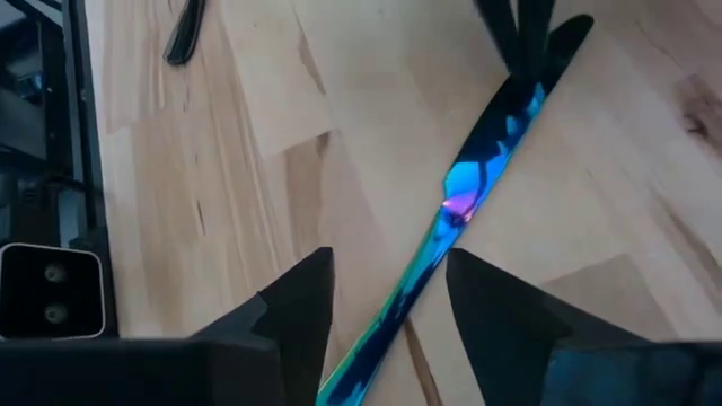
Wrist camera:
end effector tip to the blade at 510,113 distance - 97 mm
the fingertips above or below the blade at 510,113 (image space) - below
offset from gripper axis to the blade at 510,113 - 57 mm to the right; 35 mm up
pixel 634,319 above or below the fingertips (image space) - below
